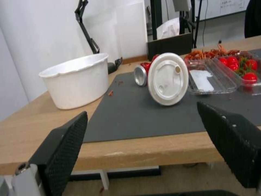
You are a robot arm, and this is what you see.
Query: Depth of the can at <141, 75> from the viewer? Roughly is fine.
Result: 43 centimeters
Query: how far away is point <209, 24> from the camera in this shot
Roughly is fine.
Result: 247 centimeters
Query: In terms of depth, which comes first from the camera: point <208, 75> or point <68, 34>?
Result: Point <208, 75>
Query: Length of the straight line joining the can at <141, 75> and point <255, 61>? Roughly is fine.
Result: 30 centimeters
Query: Which object lies further away from the lens, point <148, 175> or point <196, 147>?
Result: Point <148, 175>
